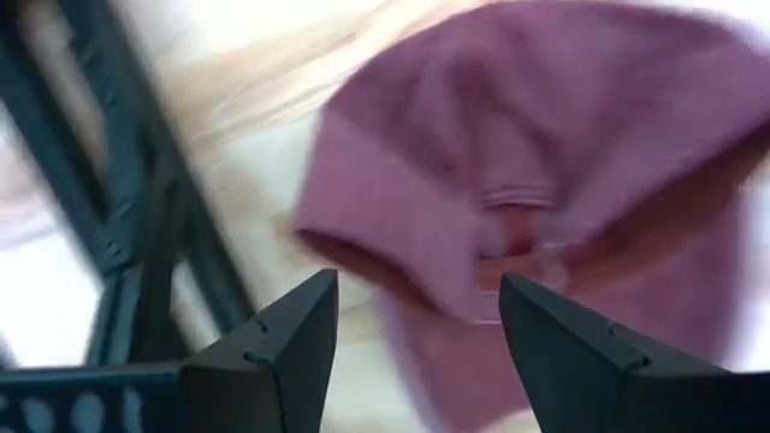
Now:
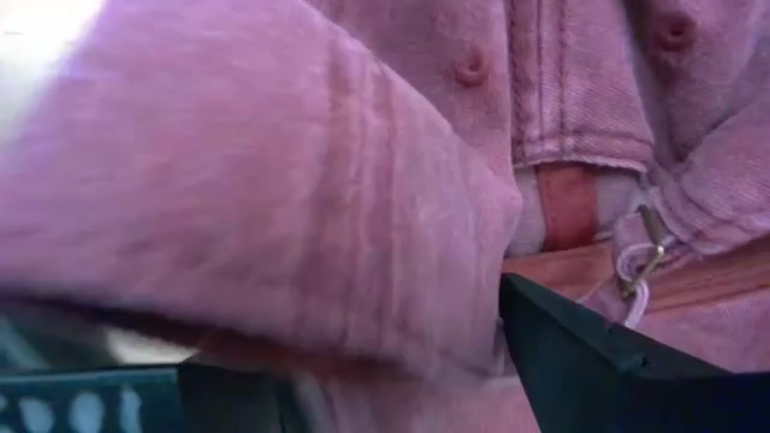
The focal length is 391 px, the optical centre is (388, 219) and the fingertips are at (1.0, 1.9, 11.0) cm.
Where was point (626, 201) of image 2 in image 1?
[543, 223]
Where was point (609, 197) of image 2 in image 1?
[534, 223]
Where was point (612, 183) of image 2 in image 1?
[535, 216]
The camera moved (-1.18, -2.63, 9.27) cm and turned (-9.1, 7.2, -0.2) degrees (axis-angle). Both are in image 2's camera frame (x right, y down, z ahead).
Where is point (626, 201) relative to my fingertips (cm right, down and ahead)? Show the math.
Match in image 1: (543, 223)
Lens distortion: small
With the camera's turn undone = (543, 223) rotated by (9.1, -7.2, 0.2) degrees = (490, 162)
Shift in x = 490 − 626 = -136 px
Pixels from centre = 490 − 388 = 102 px
Depth = (focal length × move right − pixels from centre × move ahead) ÷ shift = (391 × (-1.18) − 102 × 9.27) ÷ (-136) = (-461.38 − 945.54) ÷ (-136) = -1406.92 ÷ (-136) = 10.3 cm
Right of the camera = (x − centre x) × depth ÷ focal length = (626 − 388) × 10.3 ÷ 391 = 6.3 cm
Down from the camera = (y − centre y) × depth ÷ focal length = (201 − 219) × 10.3 ÷ 391 = -0.5 cm
From the fingertips = (right, down, depth) − fingertips = (6.3, -0.5, 10.3) − (1.0, 1.9, 11.0) = (5.3, -2.4, -0.7) cm
Between the fingers? no
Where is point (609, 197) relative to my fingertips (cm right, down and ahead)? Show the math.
Match in image 1: (534, 223)
Lens distortion: small
With the camera's turn undone = (534, 223) rotated by (9.1, -7.2, 0.2) degrees = (481, 162)
Shift in x = 481 − 609 = -128 px
Pixels from centre = 481 − 388 = 93 px
Depth = (focal length × move right − pixels from centre × move ahead) ÷ shift = (391 × (-1.18) − 93 × 9.27) ÷ (-128) = (-461.38 − 862.11) ÷ (-128) = -1323.49 ÷ (-128) = 10.3 cm
Right of the camera = (x − centre x) × depth ÷ focal length = (609 − 388) × 10.3 ÷ 391 = 5.8 cm
Down from the camera = (y − centre y) × depth ÷ focal length = (197 − 219) × 10.3 ÷ 391 = -0.6 cm
From the fingertips = (right, down, depth) − fingertips = (5.8, -0.6, 10.3) − (1.0, 1.9, 11.0) = (4.8, -2.5, -0.7) cm
Between the fingers? no
